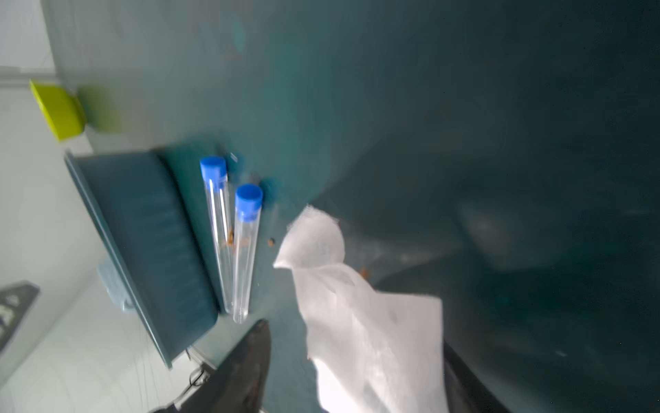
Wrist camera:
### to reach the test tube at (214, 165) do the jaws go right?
No.

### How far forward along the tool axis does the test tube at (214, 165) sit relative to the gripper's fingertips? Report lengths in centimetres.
9.0cm.

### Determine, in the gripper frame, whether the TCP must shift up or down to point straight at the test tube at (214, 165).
Up.

